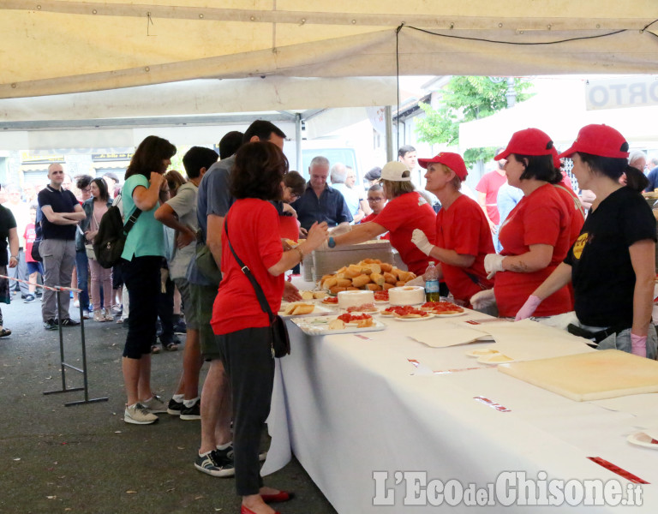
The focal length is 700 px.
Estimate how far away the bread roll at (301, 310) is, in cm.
305.5
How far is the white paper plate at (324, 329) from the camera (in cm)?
262.1
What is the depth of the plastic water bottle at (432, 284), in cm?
323.6
